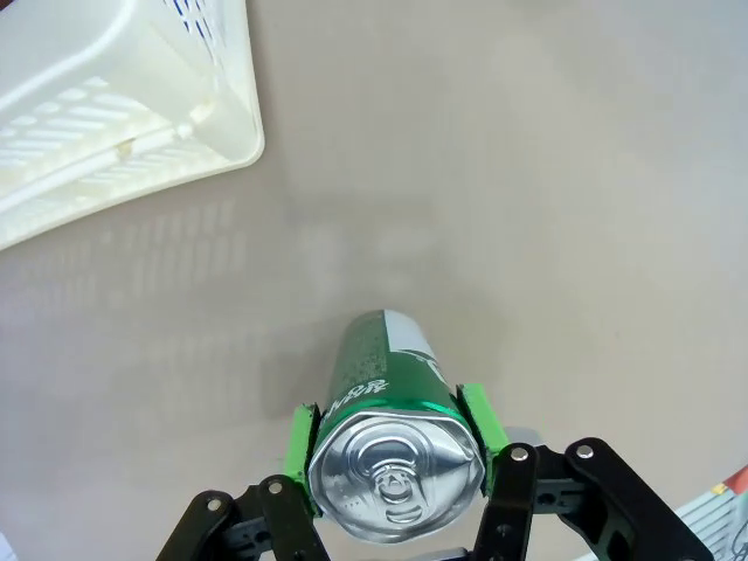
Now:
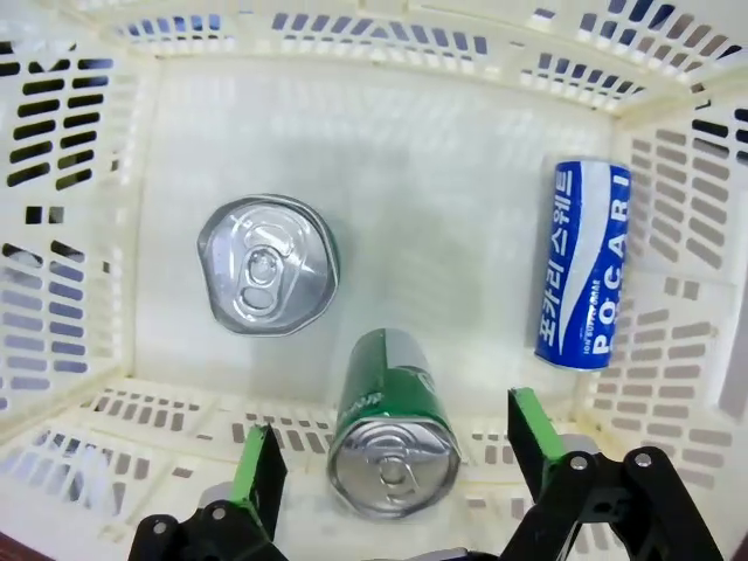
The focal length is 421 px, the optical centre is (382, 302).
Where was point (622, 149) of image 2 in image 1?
out of view
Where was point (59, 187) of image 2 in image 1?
out of view
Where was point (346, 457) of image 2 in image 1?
moved
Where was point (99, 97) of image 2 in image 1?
out of view
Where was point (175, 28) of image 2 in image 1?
out of view
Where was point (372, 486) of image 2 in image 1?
moved
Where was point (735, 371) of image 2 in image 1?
out of view
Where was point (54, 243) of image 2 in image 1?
out of view
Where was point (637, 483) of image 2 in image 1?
on the gripper
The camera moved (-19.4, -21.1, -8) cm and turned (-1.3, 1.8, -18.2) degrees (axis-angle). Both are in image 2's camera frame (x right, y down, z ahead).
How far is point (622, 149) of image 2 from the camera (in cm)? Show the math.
Match in image 1: out of view, so can't triangulate
Estimated depth ≈ 25.5 cm
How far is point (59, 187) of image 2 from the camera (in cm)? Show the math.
Match in image 1: out of view, so can't triangulate
Estimated depth ≈ 18.2 cm
